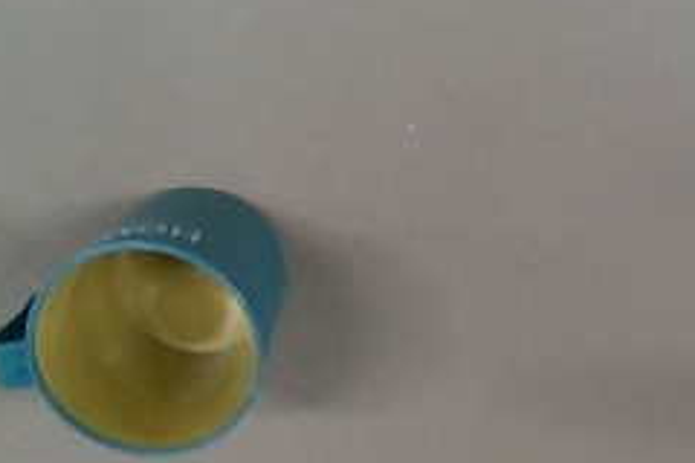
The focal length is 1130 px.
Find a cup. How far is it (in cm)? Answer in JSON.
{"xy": [140, 340], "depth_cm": 48.4}
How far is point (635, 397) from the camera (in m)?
0.51
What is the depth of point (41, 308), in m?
0.40
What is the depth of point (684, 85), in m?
0.46
